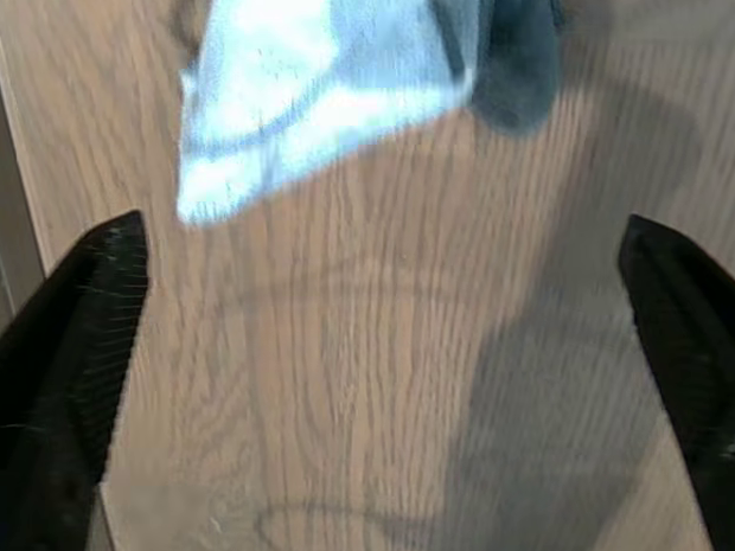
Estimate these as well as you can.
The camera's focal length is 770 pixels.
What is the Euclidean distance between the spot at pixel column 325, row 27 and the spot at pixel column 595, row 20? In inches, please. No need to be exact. 5 in
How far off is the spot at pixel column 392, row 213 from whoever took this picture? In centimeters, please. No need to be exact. 37 cm
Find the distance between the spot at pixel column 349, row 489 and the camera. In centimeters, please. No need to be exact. 49 cm
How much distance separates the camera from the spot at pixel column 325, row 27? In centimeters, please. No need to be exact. 25 cm
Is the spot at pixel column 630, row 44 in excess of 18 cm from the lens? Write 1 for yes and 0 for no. 1
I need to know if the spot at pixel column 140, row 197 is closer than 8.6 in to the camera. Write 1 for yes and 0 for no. 0
